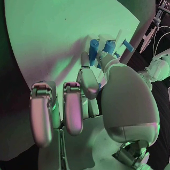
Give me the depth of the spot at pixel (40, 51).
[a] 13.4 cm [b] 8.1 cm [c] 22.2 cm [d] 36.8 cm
b
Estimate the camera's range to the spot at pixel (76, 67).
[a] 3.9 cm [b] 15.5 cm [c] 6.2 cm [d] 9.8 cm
b
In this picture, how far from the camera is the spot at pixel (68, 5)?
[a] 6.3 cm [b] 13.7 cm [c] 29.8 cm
a
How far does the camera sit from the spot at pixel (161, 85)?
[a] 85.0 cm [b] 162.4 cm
b
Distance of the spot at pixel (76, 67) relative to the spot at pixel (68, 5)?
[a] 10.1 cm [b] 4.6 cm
a
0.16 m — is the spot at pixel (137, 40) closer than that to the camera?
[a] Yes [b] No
b
